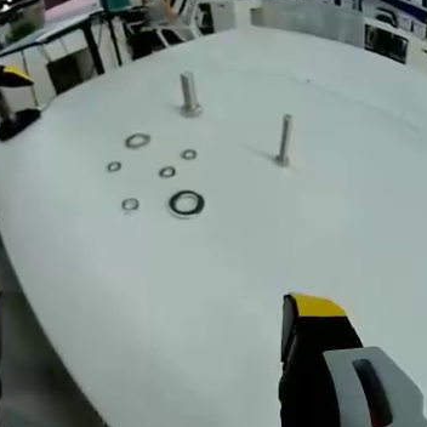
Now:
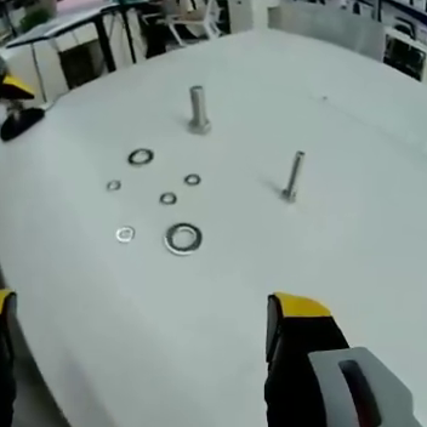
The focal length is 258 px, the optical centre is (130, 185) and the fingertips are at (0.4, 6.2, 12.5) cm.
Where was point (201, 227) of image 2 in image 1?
[202, 193]
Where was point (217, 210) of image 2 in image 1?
[216, 179]
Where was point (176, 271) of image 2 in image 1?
[180, 235]
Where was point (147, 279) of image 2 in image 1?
[154, 243]
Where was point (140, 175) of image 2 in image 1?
[138, 155]
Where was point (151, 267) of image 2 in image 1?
[155, 234]
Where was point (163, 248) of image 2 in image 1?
[167, 213]
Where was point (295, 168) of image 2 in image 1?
[285, 132]
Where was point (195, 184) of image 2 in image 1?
[192, 158]
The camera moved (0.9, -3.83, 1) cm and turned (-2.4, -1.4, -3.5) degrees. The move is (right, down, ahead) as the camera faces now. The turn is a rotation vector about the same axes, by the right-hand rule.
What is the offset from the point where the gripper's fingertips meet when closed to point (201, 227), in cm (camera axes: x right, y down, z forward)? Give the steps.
In image 1: (202, 193)
Lens distortion: small
Without the rotation = (202, 193) rotated by (2.4, 1.4, 3.5) degrees = (208, 187)
Shift in y = 187 − 227 = -40 px
Pixels from centre = 187 − 185 = 2 px
Depth = (focal length × move down − pixels from centre × move ahead) ÷ shift = (258 × (-3.83) − 2 × 1) ÷ (-40) = (-988.14 − 2) ÷ (-40) = -990.14 ÷ (-40) = 24.8 cm
Right of the camera ≈ 7.1 cm
Down from the camera ≈ 4.2 cm
Offset = (right, down, depth) − fingertips = (7.1, 4.2, 24.8) − (0.4, 6.2, 12.5) = (6.7, -2.0, 12.3) cm
Would closing now pinch that exact spot? no
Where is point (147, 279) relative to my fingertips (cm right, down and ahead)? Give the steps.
In image 1: (154, 243)
Lens distortion: too large to triangulate
Estimated depth ≈ 21.4 cm
Right of the camera ≈ 1.4 cm
Down from the camera ≈ 8.2 cm
Offset = (right, down, depth) − fingertips = (1.4, 8.2, 21.4) − (0.4, 6.2, 12.5) = (1.0, 2.0, 8.9) cm
Would closing now pinch that exact spot? no
